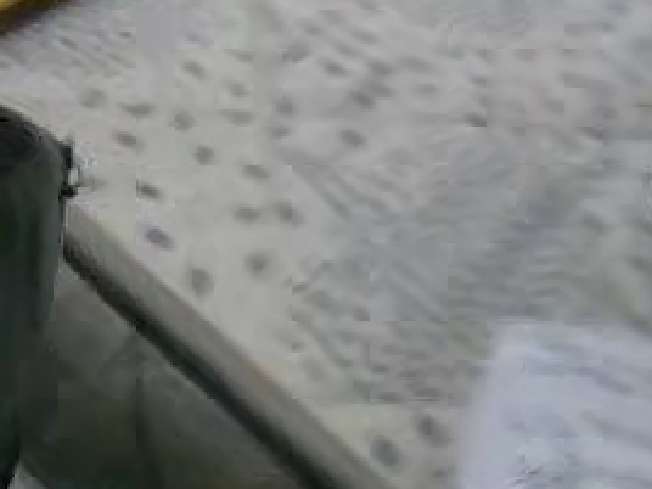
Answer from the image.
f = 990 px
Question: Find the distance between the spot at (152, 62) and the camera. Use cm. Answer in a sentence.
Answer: Relative to the camera, the spot at (152, 62) sits at a depth of 31.6 cm.

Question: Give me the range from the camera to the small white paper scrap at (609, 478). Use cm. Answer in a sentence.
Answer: Along the camera's viewing axis, the small white paper scrap at (609, 478) is 19.7 cm out.

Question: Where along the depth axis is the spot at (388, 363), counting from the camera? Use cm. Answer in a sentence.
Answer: The distance between the lens and the spot at (388, 363) is 25.4 cm.

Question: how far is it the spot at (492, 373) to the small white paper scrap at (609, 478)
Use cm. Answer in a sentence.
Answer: The Euclidean distance from the spot at (492, 373) to the small white paper scrap at (609, 478) measures 4.0 cm.

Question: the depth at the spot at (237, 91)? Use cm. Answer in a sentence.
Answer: Along the camera's viewing axis, the spot at (237, 91) is 31.3 cm out.

